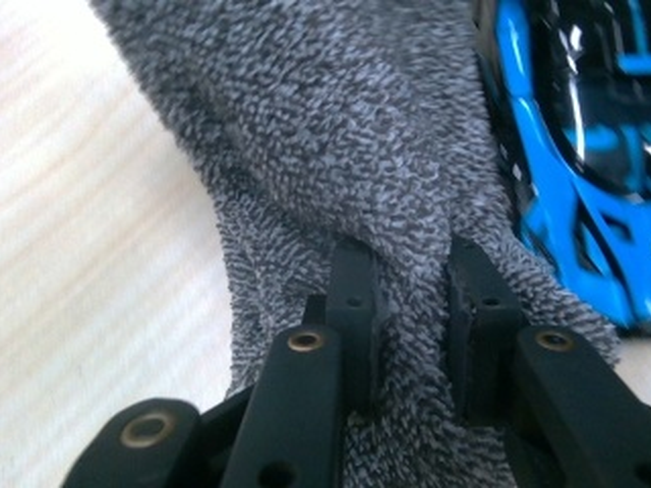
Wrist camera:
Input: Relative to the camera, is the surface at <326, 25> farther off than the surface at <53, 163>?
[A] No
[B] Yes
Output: [A]
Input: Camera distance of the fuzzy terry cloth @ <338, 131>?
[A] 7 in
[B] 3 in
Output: [B]
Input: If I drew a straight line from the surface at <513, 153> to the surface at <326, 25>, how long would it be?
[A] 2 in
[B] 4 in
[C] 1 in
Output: [A]
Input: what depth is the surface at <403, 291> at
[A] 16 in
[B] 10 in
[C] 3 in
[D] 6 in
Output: [C]
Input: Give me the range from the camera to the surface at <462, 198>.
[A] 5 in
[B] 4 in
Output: [B]
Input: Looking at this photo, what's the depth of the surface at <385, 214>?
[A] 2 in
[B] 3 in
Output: [B]
